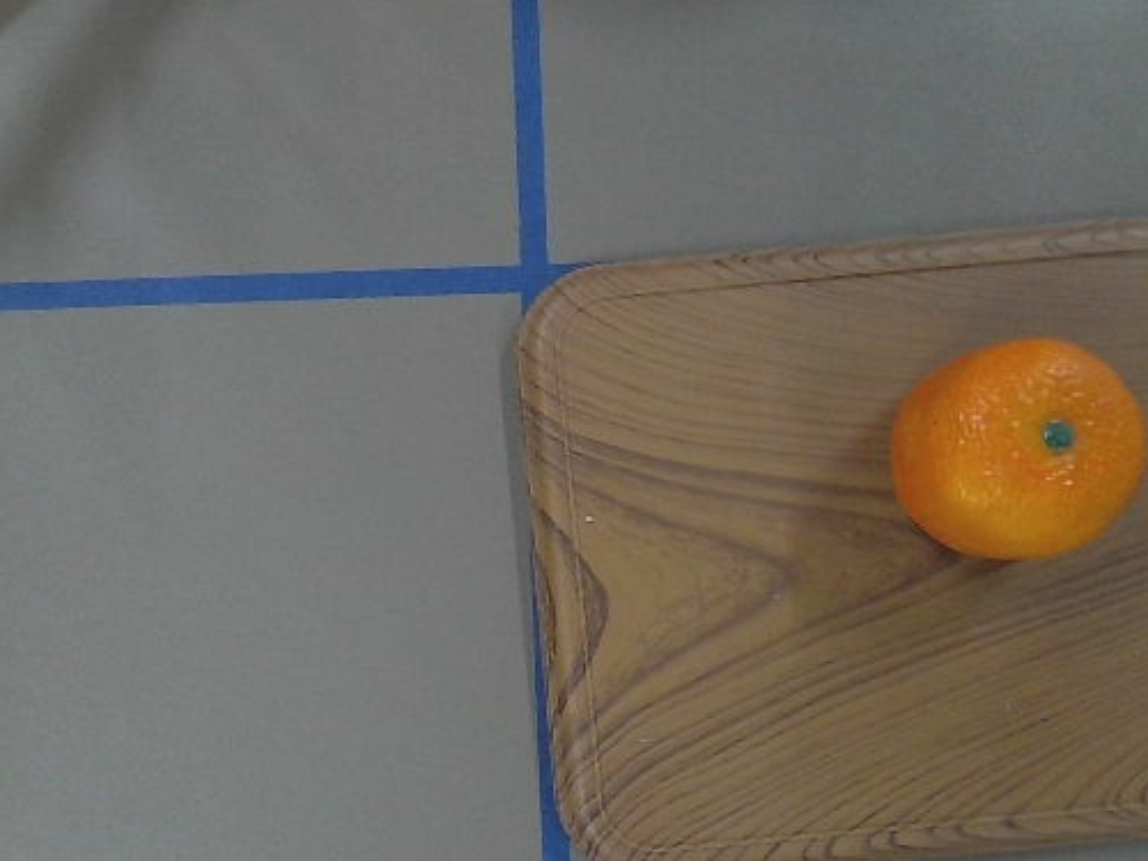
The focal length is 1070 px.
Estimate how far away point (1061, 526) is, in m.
0.322
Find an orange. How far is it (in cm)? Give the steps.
Position in the image: (1018, 446)
Edges: (1020, 340), (1020, 559)
Span in pixels = 559 - 340 = 219 px
Real span: about 6.7 cm
Distance = focal length * real span / span in pixels = 1070 * 6.7 / 219 = 32.7 cm
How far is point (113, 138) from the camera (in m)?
0.390
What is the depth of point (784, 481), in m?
0.373
